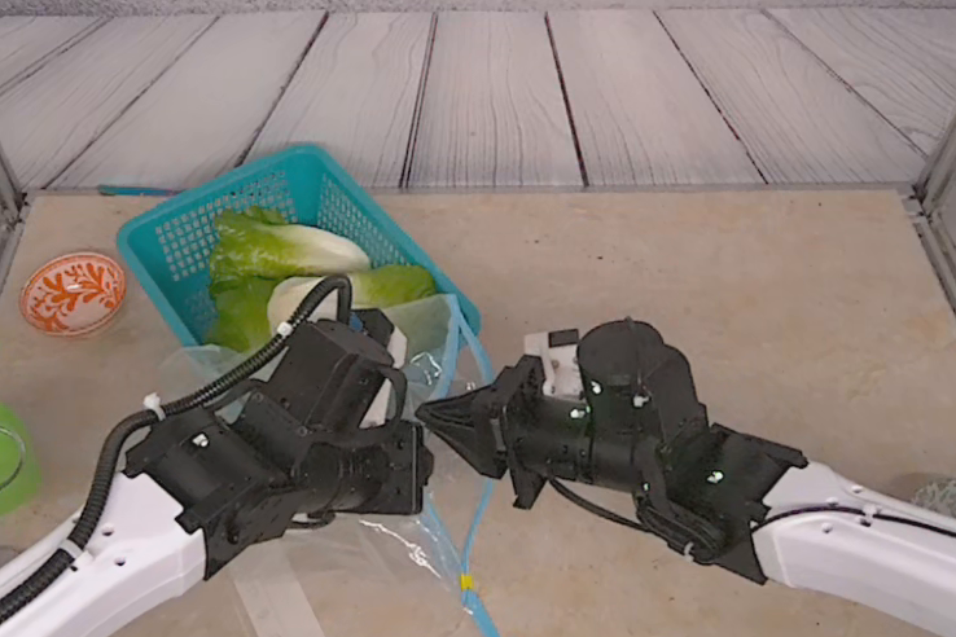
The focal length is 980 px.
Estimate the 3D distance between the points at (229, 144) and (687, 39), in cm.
56.2
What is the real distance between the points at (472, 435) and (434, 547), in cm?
12.1
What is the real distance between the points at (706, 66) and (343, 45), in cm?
42.1
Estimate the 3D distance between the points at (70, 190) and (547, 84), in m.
0.63
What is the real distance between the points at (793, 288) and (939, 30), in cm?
32.8
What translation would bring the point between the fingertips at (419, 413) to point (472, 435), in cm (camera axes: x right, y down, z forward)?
3.8, 0.6, -6.7
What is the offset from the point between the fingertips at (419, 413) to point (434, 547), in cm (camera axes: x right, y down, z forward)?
1.2, 10.5, -0.3
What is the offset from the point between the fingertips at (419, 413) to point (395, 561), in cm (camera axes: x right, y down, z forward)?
-1.8, 11.7, 0.2
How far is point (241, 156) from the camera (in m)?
1.23
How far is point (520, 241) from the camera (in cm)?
118.9
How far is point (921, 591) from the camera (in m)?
0.51
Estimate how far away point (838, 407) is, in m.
1.03
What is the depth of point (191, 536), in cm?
50.9
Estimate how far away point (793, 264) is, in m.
1.16
